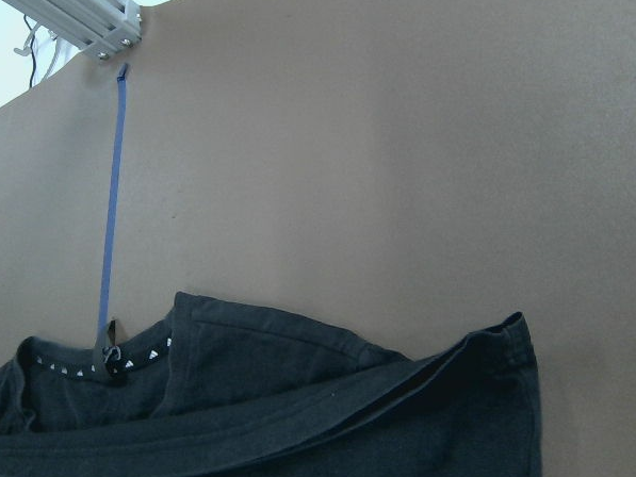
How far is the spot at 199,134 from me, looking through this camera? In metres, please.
Approx. 0.382 m
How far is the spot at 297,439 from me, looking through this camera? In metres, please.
Approx. 0.261 m
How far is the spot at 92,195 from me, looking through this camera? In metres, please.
Approx. 0.434 m
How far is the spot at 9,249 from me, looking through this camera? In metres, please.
Approx. 0.484 m
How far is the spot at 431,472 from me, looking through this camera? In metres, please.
Approx. 0.226 m
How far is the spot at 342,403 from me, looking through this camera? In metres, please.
Approx. 0.252 m
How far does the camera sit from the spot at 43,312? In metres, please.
Approx. 0.428 m
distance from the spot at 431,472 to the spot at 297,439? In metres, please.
Approx. 0.072 m
